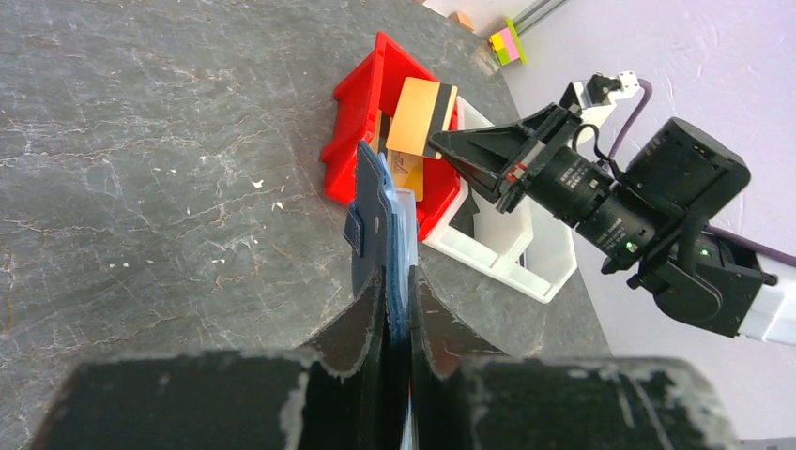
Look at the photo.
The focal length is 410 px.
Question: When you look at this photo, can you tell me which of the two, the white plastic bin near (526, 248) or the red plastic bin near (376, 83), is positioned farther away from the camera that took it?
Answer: white plastic bin

